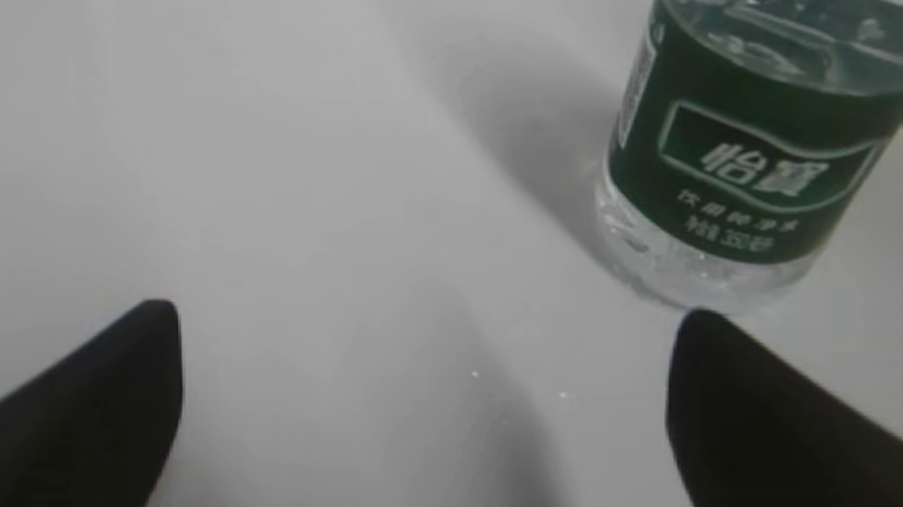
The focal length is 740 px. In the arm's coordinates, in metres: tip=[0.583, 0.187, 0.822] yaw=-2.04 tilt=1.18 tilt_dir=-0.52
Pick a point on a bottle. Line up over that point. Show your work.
Bottle: at (760, 95)
Where the gripper would land: (410, 468)
Error right in the picture ≈ 0.057 m
Error up in the picture ≈ 0.041 m
Picture right, in the arm's axes = (cos(yaw), sin(yaw)) = (cos(-2.04), sin(-2.04)) = (-0.452, -0.892)
Picture up, in the arm's axes = (-sin(yaw), cos(yaw)) = (0.892, -0.452)
Move = error right * picture right + error up * picture up = 0.057 * (-0.452, -0.892) + 0.041 * (0.892, -0.452) = (0.011, -0.069) m
New position = tip + move = (0.583, 0.187) + (0.011, -0.069) = (0.594, 0.118) m
Length of the move = sqrt(0.011^2 + (-0.069)^2) = 0.070 m
Lined up already (within 0.02 m)? 0.070 >= 0.02, so no
